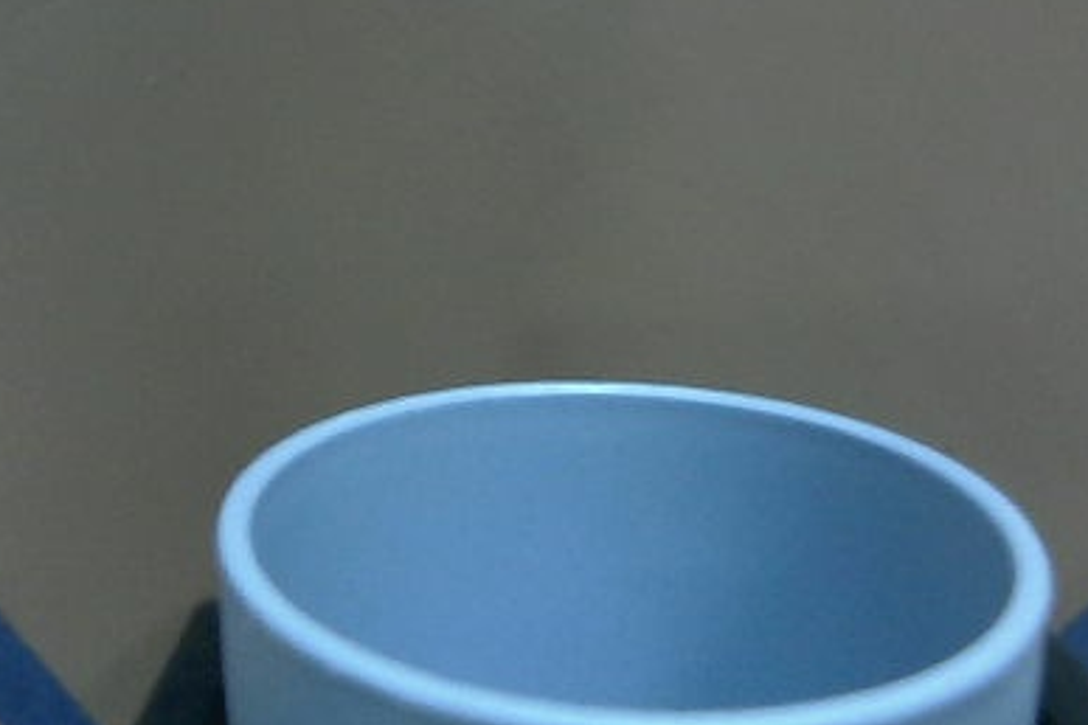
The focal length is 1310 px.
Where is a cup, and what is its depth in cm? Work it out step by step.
Location: (546, 608)
Edge pixels: (223, 611), (1047, 611)
Size in the image = 1047 - 223 = 824 px
Real size ≈ 9.2 cm
Distance from the camera = focal length · real size / size in the image = 1310 · 9.2 / 824 = 14.6 cm
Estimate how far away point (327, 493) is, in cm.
16.1
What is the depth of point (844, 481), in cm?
16.9
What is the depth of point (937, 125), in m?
0.21
